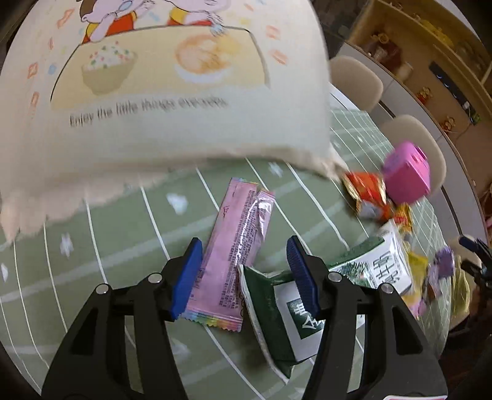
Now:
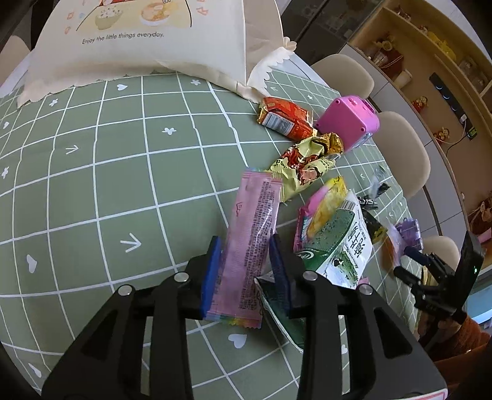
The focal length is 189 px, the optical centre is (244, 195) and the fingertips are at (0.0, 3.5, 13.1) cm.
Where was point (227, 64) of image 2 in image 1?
[313, 140]
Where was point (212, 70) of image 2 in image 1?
[295, 151]
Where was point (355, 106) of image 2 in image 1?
[417, 163]
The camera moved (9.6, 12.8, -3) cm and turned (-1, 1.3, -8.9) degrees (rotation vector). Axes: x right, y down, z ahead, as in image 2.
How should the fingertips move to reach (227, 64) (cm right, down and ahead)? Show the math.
Match in image 1: (313, 140)
Lens distortion: too large to triangulate
Depth by eye ≈ 20.8 cm
Right of the camera ≈ -2.3 cm
Down from the camera ≈ -17.6 cm
Offset = (right, down, depth) - fingertips = (-2.3, -17.6, 20.8) - (0.0, 3.5, 13.1) = (-2.3, -21.1, 7.7) cm
Is that point where the fingertips would close? no
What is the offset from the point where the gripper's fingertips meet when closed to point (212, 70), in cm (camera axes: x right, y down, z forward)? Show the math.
Match in image 1: (295, 151)
Lens distortion: too large to triangulate
Depth by eye ≈ 20.9 cm
Right of the camera ≈ -4.3 cm
Down from the camera ≈ -16.7 cm
Offset = (right, down, depth) - fingertips = (-4.3, -16.7, 20.9) - (0.0, 3.5, 13.1) = (-4.3, -20.2, 7.8) cm
Is that point where the fingertips would close? no
